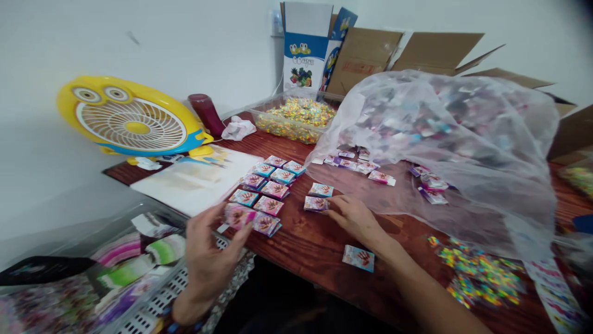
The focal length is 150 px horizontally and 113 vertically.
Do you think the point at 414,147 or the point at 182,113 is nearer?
the point at 182,113

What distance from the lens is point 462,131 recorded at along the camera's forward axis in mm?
476

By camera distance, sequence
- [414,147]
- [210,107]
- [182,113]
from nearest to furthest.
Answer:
1. [182,113]
2. [210,107]
3. [414,147]

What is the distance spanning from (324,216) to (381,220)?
0.155 m

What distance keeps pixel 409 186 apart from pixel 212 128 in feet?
2.428

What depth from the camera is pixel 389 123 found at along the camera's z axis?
0.571 meters

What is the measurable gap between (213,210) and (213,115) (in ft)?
1.594

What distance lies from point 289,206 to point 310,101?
0.706m

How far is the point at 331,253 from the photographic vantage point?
1.044ft

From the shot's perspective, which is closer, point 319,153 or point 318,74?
point 319,153

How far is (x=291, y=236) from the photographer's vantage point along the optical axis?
1.099 ft

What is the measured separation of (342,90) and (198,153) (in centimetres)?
88.5

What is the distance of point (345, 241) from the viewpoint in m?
0.337

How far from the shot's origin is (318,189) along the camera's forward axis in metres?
0.400

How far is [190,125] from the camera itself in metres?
0.414

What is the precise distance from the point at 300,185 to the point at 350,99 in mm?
425

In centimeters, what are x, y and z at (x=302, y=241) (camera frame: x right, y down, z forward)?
(0.7, 22.8, 32.9)

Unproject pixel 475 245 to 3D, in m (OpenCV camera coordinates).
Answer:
(0.429, 0.258, 0.353)

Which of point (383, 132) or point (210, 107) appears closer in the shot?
point (210, 107)

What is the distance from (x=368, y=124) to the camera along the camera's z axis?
0.606 m

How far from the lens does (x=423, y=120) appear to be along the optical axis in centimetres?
55.9

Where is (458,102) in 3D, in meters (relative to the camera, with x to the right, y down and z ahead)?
(0.571, -0.303, 0.523)

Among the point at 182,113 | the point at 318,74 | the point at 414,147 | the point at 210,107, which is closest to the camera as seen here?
the point at 182,113
